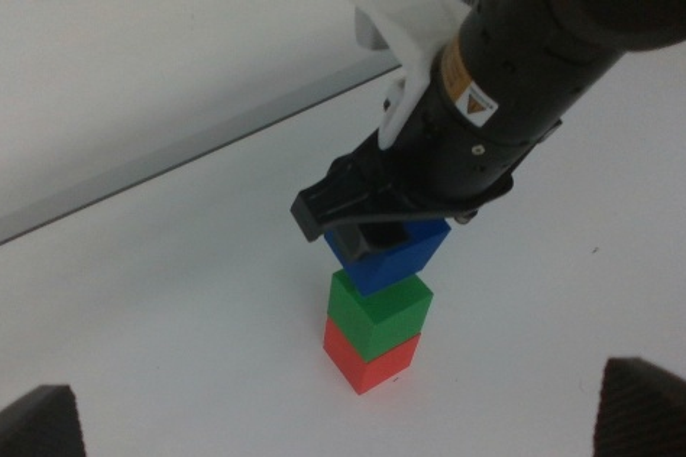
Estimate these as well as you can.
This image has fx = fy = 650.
gripper tip distance to the green cube located at x=378, y=320 - 302mm
the blue cube located at x=388, y=266 separation from fingertips - 277mm
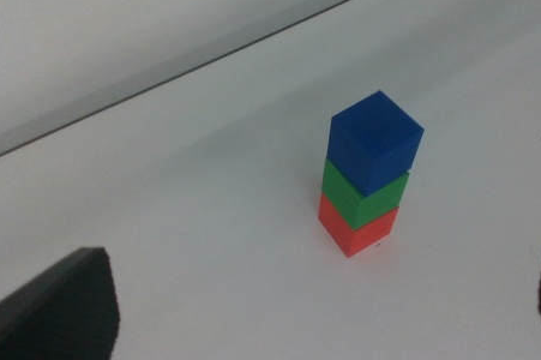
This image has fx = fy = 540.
gripper tip distance to the green cube located at x=360, y=209 - 312mm
the blue cube located at x=377, y=133 separation from fingertips - 278mm
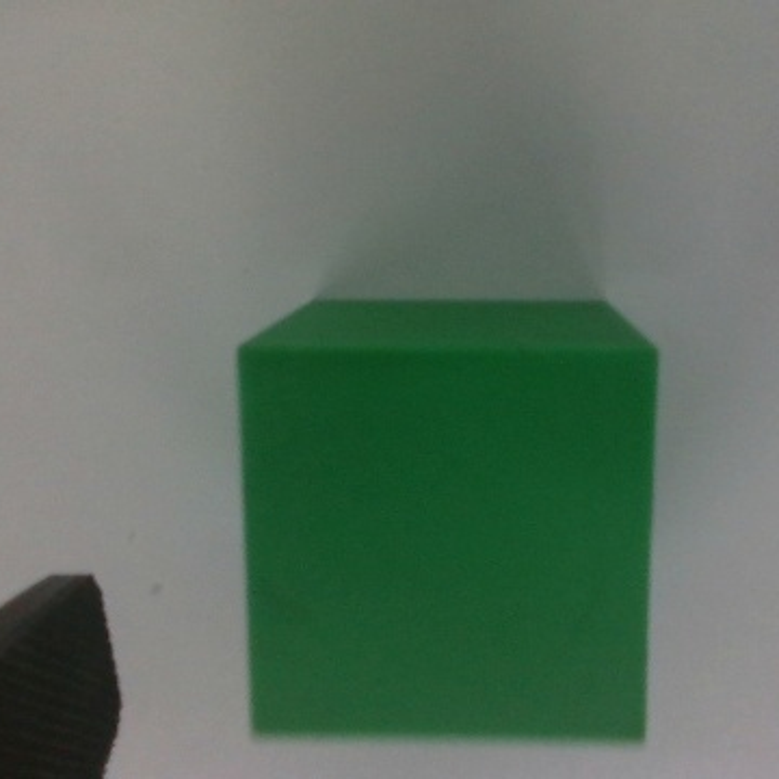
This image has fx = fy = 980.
gripper tip distance to the green cube located at x=446, y=418 - 28mm
